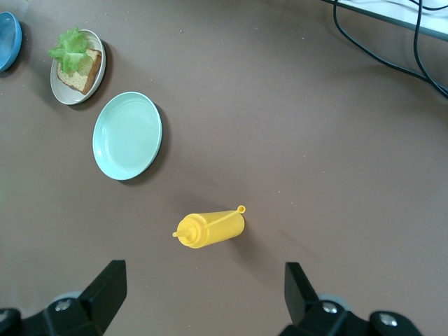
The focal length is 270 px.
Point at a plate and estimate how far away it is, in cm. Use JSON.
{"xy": [127, 141], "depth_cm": 61.7}
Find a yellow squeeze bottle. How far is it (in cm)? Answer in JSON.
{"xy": [199, 230], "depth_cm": 35.6}
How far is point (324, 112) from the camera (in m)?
0.448
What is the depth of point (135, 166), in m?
0.597
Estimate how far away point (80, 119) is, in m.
0.702
